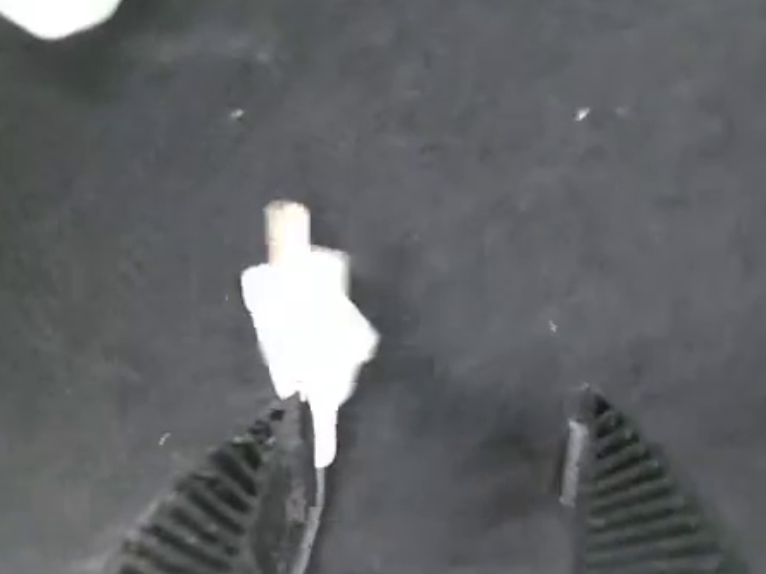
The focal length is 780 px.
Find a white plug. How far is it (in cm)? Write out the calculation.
Position in the image: (314, 335)
Edge pixels: (261, 350), (357, 312)
Apparent size = √((357 − 261)² + (350 − 312)²) = 103 px
Actual size ≈ 1.9 cm
Depth = focal length × actual size ÷ apparent size = 780 × 1.9 ÷ 103 = 14.4 cm
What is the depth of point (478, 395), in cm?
14.4
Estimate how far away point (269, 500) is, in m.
0.11
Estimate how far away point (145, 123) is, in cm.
12.2
